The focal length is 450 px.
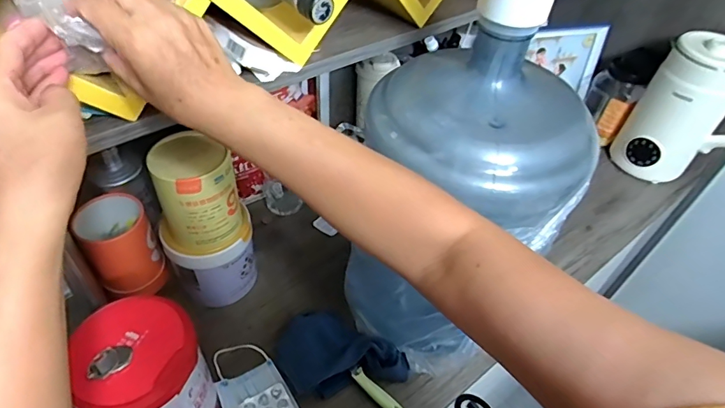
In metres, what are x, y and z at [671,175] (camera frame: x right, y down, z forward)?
(0.653, -0.060, 0.985)

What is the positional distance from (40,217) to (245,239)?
1.328 ft

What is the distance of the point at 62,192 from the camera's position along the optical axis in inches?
10.23

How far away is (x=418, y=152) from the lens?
440 mm

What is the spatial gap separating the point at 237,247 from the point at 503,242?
1.390ft

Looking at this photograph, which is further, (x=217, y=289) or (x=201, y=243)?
(x=217, y=289)

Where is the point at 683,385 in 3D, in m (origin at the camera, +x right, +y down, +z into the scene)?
(0.152, 0.086, 0.220)

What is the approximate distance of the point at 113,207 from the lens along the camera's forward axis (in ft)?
2.259

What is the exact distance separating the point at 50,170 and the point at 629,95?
109.5 cm

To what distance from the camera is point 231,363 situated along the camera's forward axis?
635 mm

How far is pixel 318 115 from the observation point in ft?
3.044

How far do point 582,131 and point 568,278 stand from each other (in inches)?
9.05

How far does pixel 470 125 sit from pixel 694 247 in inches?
40.30

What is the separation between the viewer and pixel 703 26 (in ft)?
3.105

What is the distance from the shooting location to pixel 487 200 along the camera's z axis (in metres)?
0.428

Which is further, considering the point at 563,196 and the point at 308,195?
the point at 563,196

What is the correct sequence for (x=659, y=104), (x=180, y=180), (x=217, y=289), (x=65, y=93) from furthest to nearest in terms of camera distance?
(x=659, y=104)
(x=217, y=289)
(x=180, y=180)
(x=65, y=93)

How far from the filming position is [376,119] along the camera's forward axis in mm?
477

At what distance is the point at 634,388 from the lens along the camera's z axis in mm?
229

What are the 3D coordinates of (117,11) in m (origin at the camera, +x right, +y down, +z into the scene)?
(-0.166, -0.129, 0.293)

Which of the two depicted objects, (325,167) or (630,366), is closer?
(630,366)

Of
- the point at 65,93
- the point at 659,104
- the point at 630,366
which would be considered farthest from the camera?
the point at 659,104

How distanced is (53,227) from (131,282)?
0.458 meters
